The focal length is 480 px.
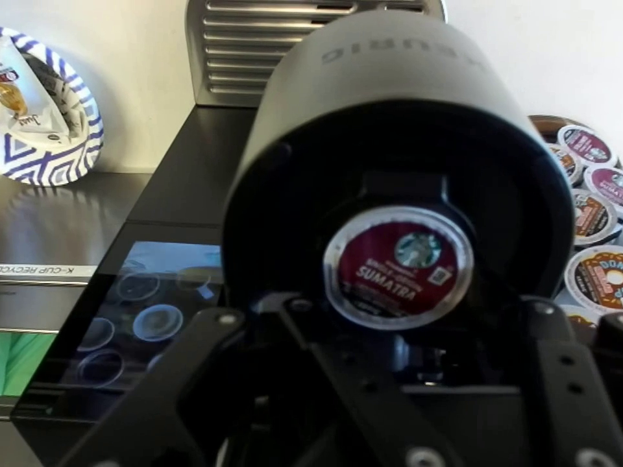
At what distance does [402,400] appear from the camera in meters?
0.083

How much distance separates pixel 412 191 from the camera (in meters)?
0.147

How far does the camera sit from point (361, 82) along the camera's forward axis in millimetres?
143

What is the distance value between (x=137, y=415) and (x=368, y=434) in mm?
42

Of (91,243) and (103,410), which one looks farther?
(91,243)

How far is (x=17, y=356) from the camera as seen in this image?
17.20 inches

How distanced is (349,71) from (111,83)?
359 mm

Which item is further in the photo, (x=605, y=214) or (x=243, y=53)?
(x=243, y=53)

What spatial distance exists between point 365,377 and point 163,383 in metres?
0.040

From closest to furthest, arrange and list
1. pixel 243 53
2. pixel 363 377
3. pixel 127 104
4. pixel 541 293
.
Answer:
pixel 363 377, pixel 541 293, pixel 243 53, pixel 127 104

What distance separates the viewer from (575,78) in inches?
16.42

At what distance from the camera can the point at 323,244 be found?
0.519 feet

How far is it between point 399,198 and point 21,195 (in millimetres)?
449

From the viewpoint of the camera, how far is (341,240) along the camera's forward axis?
0.504 feet

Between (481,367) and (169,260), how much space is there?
16.1cm

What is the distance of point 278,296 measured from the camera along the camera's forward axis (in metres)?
0.183

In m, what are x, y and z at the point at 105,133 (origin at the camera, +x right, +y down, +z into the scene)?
(-0.205, -0.100, 0.471)

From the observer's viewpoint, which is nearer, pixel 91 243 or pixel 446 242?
pixel 446 242

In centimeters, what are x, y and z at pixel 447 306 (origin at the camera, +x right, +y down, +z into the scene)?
(4.7, 2.5, 16.6)

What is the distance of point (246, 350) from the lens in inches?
4.47

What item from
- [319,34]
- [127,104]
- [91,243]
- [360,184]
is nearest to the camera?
[360,184]

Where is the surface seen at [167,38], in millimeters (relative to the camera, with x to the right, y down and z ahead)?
(-125, -169, 410)

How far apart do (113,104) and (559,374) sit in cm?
45.6
